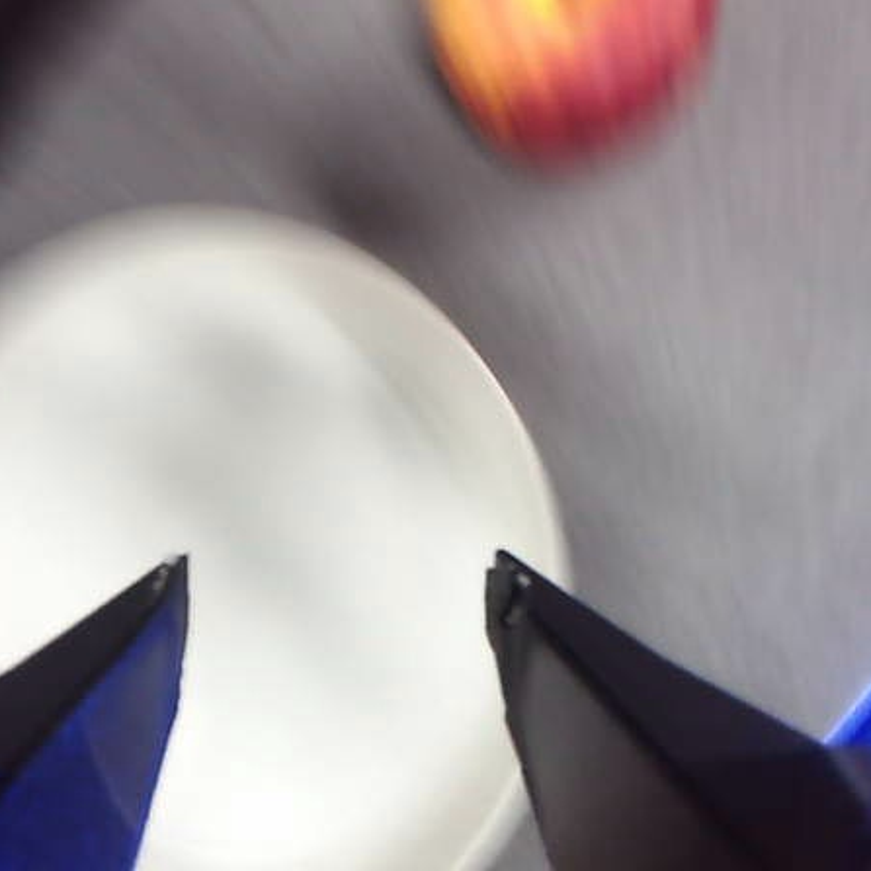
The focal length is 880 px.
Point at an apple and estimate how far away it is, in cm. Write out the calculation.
Pixel: (569, 24)
Edges: (434, 49), (705, 49)
Span in pixels = 705 - 434 = 271 px
Physical span ≈ 6.4 cm
Distance = focal length · physical span / span in pixels = 880 · 6.4 / 271 = 20.8 cm
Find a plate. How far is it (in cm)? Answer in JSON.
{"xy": [209, 520], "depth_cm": 27.7}
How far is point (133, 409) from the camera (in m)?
0.289
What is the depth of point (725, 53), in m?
0.266
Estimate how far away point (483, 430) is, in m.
0.254
